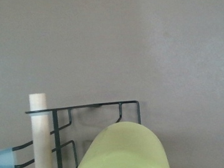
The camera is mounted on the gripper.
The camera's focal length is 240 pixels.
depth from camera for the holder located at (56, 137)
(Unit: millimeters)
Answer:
Roughly 375 mm.
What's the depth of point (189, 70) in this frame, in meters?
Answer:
About 0.344 m.
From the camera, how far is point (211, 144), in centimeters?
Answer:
The camera is 33.0 cm from point (211, 144).
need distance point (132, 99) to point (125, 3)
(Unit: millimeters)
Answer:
That's roughly 145 mm.
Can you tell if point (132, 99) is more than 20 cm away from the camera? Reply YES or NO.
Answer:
YES
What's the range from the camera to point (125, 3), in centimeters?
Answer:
Looks like 37.1 cm.
